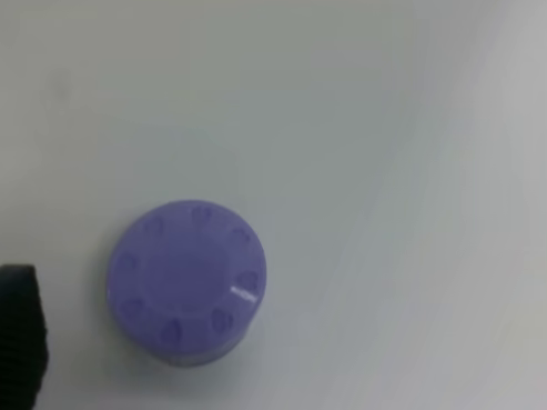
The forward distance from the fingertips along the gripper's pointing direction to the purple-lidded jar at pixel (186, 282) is 0.176 m.
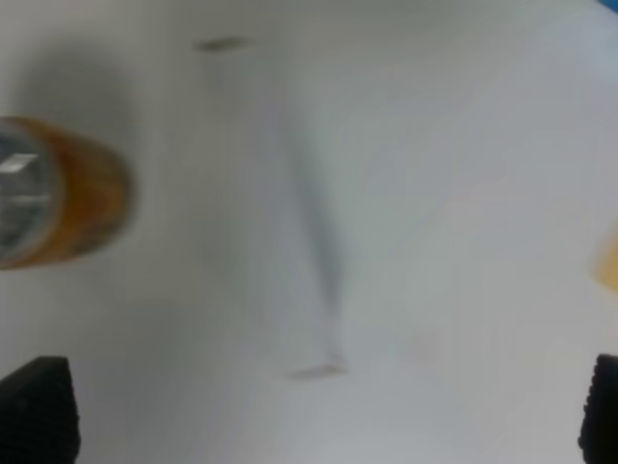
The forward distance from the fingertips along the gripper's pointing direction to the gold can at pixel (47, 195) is 0.146 m.
